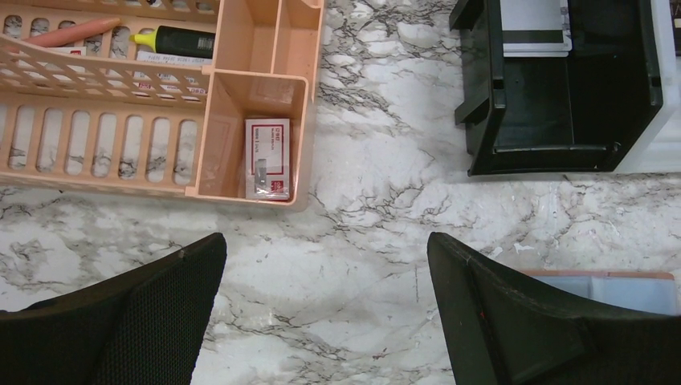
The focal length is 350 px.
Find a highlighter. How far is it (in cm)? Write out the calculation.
Pixel: (171, 40)
Endpoints: (170, 54), (174, 27)
Span in the image = √((174 − 170)² + (54 − 27)²) = 27 px
True span ≈ 2.3 cm
Depth = focal length × true span / span in the image = 350 × 2.3 / 27 = 29.8 cm
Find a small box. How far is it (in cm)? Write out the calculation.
Pixel: (268, 131)
Endpoints: (246, 159), (289, 159)
Span in the image = 289 − 246 = 43 px
True span ≈ 3.6 cm
Depth = focal length × true span / span in the image = 350 × 3.6 / 43 = 29.3 cm
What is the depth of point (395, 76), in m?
0.318
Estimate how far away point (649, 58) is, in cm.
24.2
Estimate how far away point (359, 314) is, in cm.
29.9
